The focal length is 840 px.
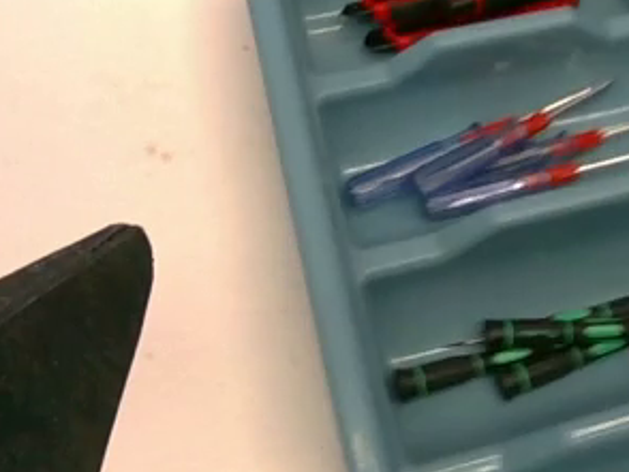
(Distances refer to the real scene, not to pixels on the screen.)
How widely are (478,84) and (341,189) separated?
109 mm

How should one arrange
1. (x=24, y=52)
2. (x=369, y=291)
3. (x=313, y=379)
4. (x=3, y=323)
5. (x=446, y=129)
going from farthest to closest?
(x=24, y=52) > (x=446, y=129) > (x=313, y=379) > (x=369, y=291) > (x=3, y=323)

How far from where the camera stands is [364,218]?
51.5 cm

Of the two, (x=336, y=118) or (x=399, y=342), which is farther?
(x=336, y=118)

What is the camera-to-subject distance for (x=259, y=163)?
0.554m

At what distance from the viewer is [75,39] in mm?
607

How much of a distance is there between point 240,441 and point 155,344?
0.077m

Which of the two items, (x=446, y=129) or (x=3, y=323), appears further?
(x=446, y=129)

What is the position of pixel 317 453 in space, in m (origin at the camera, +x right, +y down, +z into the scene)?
(0.003, 0.120, 0.480)

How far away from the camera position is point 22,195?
22.11 inches

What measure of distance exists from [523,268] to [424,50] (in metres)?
0.143

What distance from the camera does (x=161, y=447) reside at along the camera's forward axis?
1.611 ft

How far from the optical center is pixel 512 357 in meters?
0.472

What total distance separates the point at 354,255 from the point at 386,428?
4.00 inches

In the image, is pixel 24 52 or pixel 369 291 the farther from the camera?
pixel 24 52

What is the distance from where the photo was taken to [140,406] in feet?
1.645

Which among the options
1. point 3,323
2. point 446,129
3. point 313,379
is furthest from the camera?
point 446,129

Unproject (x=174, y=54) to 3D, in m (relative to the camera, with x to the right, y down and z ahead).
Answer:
(-0.097, -0.128, 0.595)

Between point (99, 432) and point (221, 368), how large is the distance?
372mm

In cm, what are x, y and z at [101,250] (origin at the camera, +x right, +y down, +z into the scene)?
(-3.2, 0.2, 13.6)

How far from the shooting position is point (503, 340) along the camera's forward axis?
472mm

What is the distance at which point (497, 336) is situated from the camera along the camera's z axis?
473 millimetres

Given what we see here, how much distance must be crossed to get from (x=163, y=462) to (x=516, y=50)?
0.315 meters
